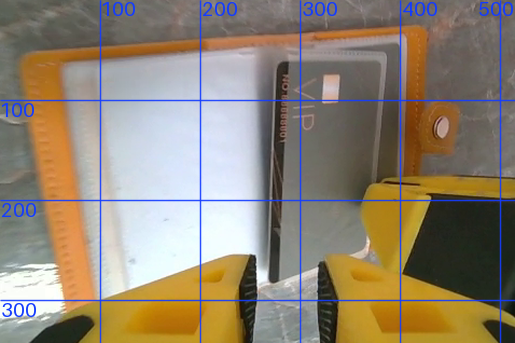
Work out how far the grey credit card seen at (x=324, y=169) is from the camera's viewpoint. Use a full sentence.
The grey credit card seen at (x=324, y=169) appears at a camera distance of 17.3 centimeters.

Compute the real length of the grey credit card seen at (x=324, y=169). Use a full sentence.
In the real world, the longest dimension of the grey credit card seen at (x=324, y=169) is about 8.9 centimeters.

